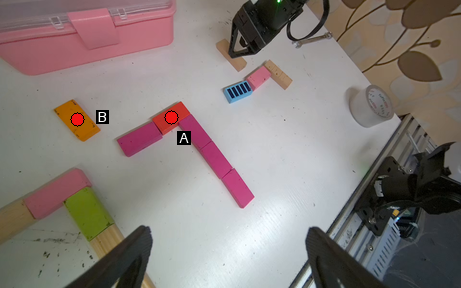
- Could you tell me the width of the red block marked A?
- 3.3cm
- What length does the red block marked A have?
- 5.8cm
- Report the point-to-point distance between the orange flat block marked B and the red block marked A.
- 13.2cm
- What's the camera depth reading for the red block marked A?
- 27.9cm
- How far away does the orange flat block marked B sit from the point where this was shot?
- 23.9cm
